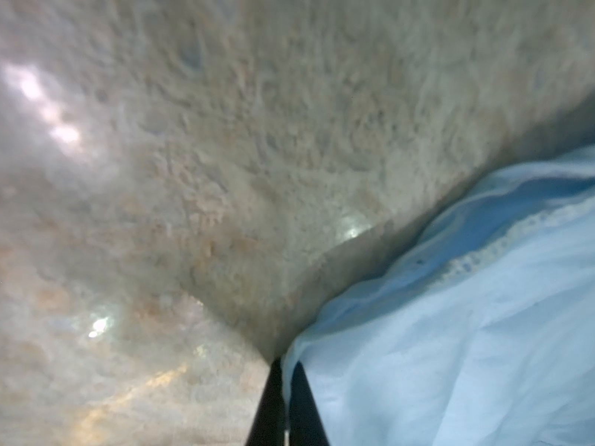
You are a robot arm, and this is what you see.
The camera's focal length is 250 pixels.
more distant: the spot at (29, 90) or the spot at (275, 416) = The spot at (275, 416).
depth reading for the spot at (291, 293) = 7.7 centimeters.
the spot at (401, 190) depth estimate = 6.9 centimeters.
camera depth of the spot at (503, 190) = 7.6 centimeters.
depth reading for the spot at (109, 365) = 6.9 centimeters.
